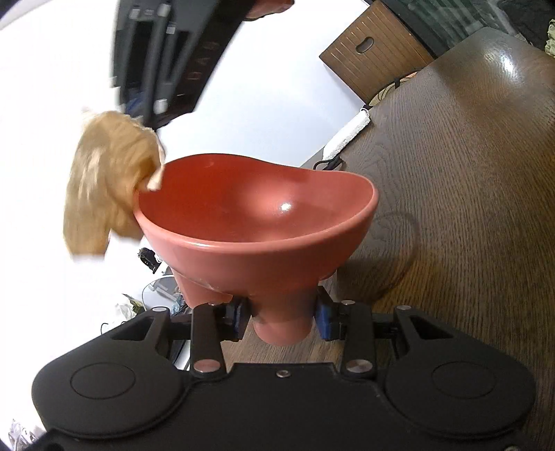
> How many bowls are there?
One bowl
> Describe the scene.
A black gripper at the bottom of the view is at a glossy reddish bowl, above a brown wood-grain surface. A blurry tan item and a dark gripper-like object are at the upper left. The view is tilted, with a white background, some cables and a brown wooden object with a dark slot farther back.
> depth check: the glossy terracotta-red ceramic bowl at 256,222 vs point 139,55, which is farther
glossy terracotta-red ceramic bowl at 256,222
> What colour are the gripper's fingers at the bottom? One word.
Black
